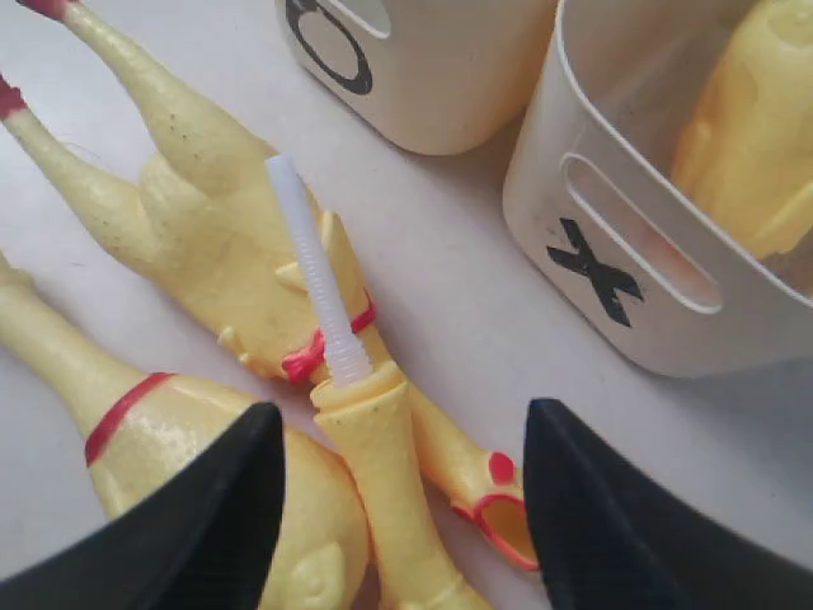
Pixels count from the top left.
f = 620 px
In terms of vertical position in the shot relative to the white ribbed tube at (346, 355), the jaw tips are further down.
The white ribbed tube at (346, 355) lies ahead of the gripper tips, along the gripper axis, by 0.124m.
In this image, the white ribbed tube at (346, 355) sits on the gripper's left.
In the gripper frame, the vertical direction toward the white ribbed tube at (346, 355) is down.
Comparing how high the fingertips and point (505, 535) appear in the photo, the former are higher.
